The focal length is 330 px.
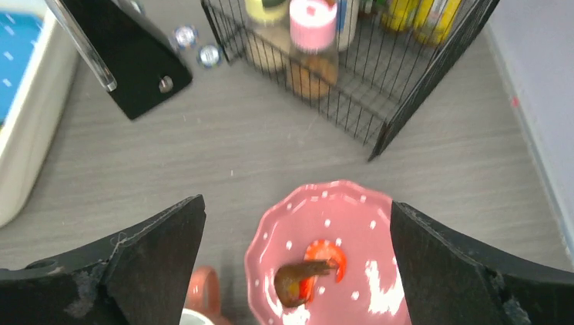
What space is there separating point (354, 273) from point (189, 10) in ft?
1.512

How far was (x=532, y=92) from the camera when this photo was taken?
44.6cm

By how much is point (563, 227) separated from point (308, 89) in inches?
13.63

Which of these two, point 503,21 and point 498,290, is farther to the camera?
point 503,21

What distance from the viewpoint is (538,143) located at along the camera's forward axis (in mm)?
433

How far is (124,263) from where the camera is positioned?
0.284ft

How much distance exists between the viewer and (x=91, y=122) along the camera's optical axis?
474mm

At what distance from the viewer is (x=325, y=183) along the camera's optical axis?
0.387 m

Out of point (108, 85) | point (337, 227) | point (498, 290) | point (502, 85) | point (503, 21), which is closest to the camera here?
point (498, 290)

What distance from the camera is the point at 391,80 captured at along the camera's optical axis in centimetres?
44.0

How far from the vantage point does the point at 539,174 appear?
1.275ft

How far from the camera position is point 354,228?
0.377m

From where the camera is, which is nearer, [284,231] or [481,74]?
[284,231]

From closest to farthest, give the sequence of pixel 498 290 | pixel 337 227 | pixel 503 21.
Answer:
pixel 498 290
pixel 337 227
pixel 503 21

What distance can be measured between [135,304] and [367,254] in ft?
1.016

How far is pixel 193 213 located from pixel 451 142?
14.63 inches

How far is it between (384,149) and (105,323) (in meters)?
0.361

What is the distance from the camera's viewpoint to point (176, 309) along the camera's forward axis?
0.395 feet

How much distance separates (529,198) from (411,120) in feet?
0.545

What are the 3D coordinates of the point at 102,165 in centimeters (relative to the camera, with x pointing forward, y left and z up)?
(44.8, 24.2, -0.4)

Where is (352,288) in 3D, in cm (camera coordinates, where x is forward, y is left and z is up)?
(35.5, -7.2, -13.7)

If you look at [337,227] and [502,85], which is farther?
[502,85]

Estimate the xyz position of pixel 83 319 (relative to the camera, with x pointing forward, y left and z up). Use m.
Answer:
(0.071, 0.043, -0.033)
